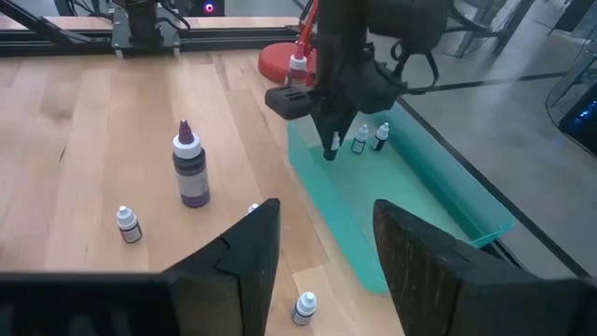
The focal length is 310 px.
- gripper pushed 20 cm where it points... still short of the translucent teal tray at (411, 174)?
1) No 2) Yes
- 2
- gripper pushed 25 cm where it points... still short of the small whitish bottle at (378, 141)?
1) Yes 2) No
- 1
- gripper pushed 9 cm where it points... still short of the purple bottle at (189, 153)?
1) Yes 2) No
- 1
- Lateral offset, tool tip to the small whitish bottle at (378, 141)?
1) right by 11.7 cm 2) left by 11.7 cm
- 1
- Compared with the jaws, is the translucent teal tray at (411, 174) on the left or the right?
1) left 2) right
- 2
